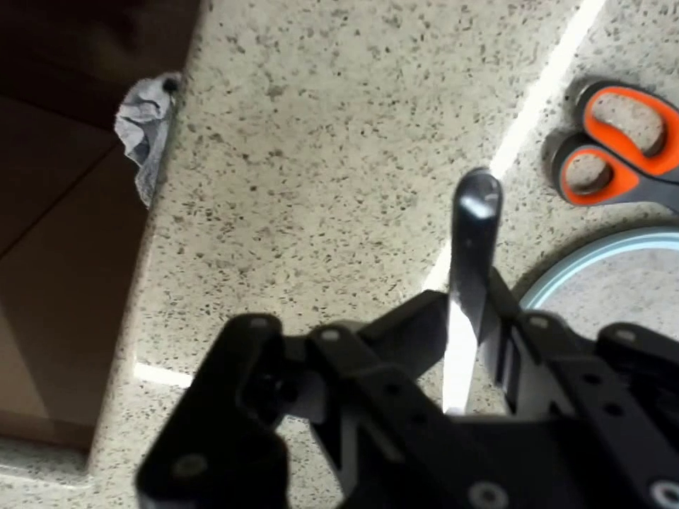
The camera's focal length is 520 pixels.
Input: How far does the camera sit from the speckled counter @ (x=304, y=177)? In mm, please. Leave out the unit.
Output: 307
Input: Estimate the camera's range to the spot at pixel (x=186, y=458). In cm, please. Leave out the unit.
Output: 8.5
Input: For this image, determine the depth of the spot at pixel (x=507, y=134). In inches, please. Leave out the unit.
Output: 11.7
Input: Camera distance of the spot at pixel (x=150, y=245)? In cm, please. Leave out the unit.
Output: 32.4
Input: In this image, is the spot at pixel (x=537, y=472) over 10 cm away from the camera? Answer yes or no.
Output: No
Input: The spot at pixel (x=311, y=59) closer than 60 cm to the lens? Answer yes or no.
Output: Yes
